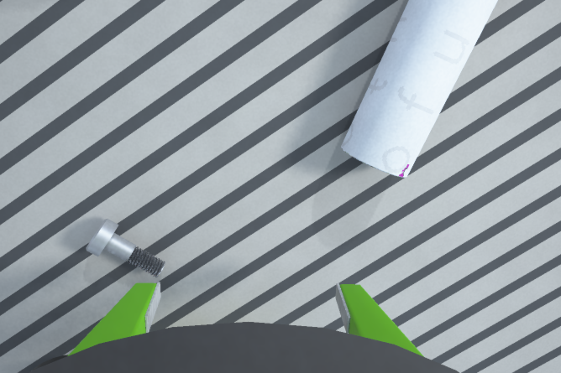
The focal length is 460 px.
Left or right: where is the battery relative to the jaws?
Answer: Right.
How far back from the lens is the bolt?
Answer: 14.1 centimetres.
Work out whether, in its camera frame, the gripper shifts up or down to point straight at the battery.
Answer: Up.
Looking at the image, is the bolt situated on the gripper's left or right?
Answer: Left.
